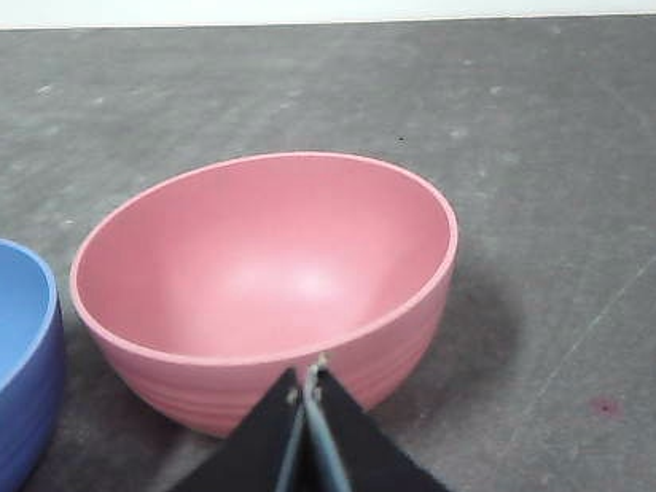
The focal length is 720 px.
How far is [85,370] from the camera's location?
33.3 centimetres

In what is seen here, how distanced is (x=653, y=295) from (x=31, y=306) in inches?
10.84

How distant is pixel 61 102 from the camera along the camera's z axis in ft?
2.104

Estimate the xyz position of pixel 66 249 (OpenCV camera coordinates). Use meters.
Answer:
(-0.157, 0.002, 0.425)

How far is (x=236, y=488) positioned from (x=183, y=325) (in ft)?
0.816

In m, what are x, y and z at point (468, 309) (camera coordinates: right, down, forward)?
(0.067, 0.030, 0.344)

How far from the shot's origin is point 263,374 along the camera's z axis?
0.220 metres

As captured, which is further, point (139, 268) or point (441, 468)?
point (139, 268)

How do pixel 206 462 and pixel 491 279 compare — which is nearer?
pixel 206 462

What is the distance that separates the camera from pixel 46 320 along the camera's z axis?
0.809ft

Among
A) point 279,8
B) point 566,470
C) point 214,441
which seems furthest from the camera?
point 279,8

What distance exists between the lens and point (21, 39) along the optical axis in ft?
2.767

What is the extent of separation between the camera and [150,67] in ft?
2.311

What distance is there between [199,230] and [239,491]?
26.3cm

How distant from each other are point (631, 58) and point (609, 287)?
1.064 ft

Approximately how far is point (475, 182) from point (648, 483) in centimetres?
22.9

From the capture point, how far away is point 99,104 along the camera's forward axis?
2.061ft

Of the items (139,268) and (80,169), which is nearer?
(139,268)

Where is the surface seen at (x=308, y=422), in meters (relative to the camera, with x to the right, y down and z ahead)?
(-0.003, 0.027, 0.108)

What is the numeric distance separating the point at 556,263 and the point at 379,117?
0.733 ft

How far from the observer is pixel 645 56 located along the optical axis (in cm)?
59.8

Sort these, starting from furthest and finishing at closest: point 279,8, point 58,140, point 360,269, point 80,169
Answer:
1. point 279,8
2. point 58,140
3. point 80,169
4. point 360,269

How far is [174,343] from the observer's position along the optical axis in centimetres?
31.8
